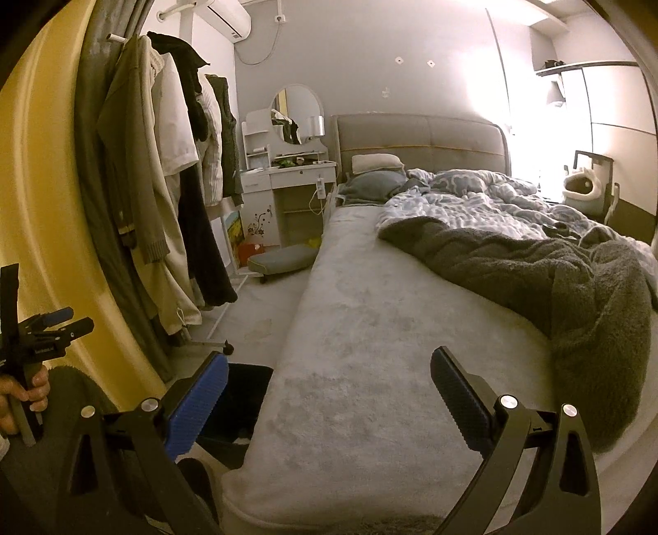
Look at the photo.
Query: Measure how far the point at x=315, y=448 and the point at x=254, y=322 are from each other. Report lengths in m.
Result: 1.038 m.
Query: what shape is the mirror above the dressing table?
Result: round
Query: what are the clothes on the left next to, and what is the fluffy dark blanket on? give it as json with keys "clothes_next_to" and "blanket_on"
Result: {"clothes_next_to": "curtain", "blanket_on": "bed"}
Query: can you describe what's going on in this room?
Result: it's a bedroom with a big unmade bed, with rumpled covers and a fluffy dark blanket pushed to one side. clothes hang on a rack by the yellow and grey curtains on the left, and there's a white dressing table with a mirror in the back corner. black gripper jaws show at the bottom, and a hand at the left edge is holding a black device.
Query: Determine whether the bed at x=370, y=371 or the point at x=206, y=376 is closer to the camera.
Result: The point at x=206, y=376.
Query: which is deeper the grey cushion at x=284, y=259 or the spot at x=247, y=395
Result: The grey cushion.
